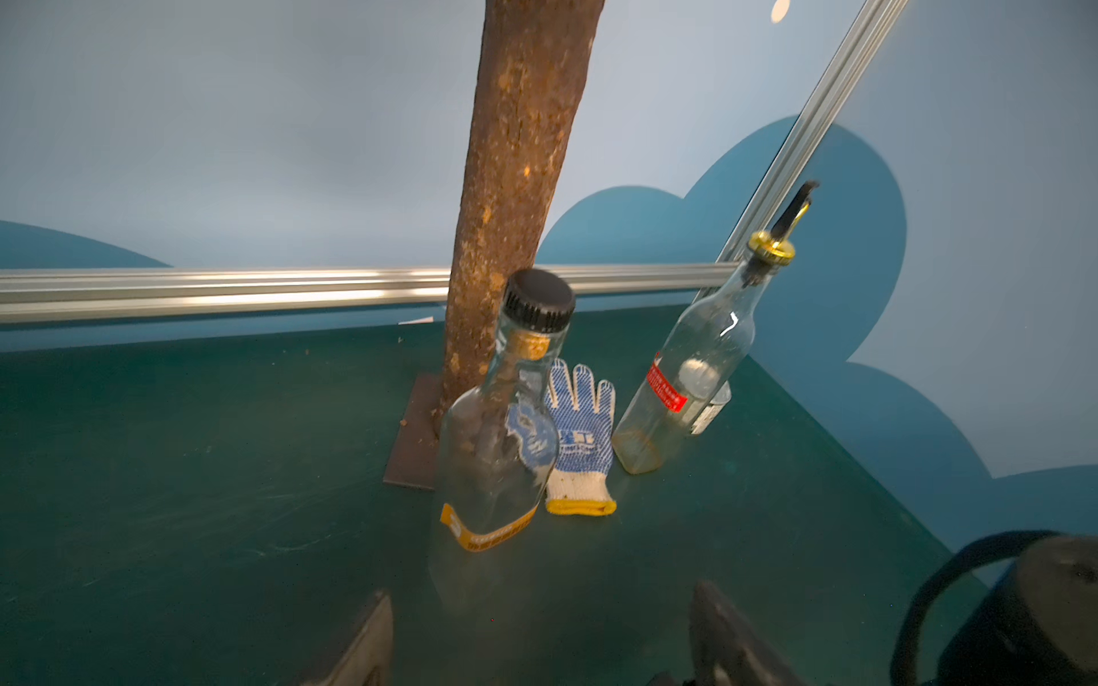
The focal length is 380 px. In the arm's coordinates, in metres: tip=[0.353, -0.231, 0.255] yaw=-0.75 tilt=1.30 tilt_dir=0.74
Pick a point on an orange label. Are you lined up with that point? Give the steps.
Orange label: pixel (482, 539)
Where the gripper would land, going straight down: below the picture
Error right in the picture ≈ -0.004 m
Error up in the picture ≈ 0.065 m
Picture right, in the arm's axes = (cos(yaw), sin(yaw)) = (cos(-0.75), sin(-0.75)) = (0.732, -0.682)
Picture up, in the arm's axes = (-sin(yaw), cos(yaw)) = (0.682, 0.732)
Move = error right * picture right + error up * picture up = -0.004 * (0.732, -0.682) + 0.065 * (0.682, 0.732) = (0.041, 0.050) m
Goal = tip + move = (0.353, -0.231) + (0.041, 0.050) = (0.394, -0.181) m
Distance to move = sqrt(0.041^2 + 0.050^2) = 0.065 m
Lined up (within 0.02 m)? 0.065 >= 0.02, so no
